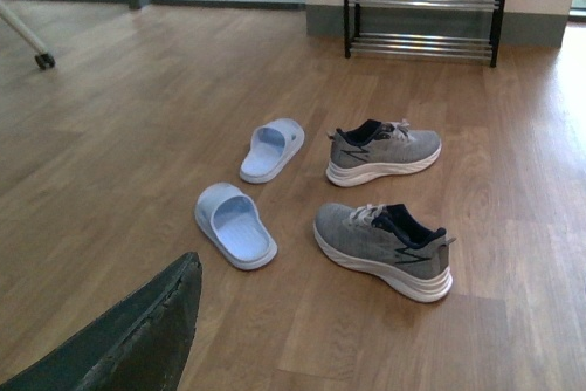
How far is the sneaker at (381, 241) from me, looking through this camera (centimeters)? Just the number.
75.1
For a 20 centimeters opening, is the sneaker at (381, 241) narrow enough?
Yes.
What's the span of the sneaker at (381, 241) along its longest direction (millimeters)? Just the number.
251
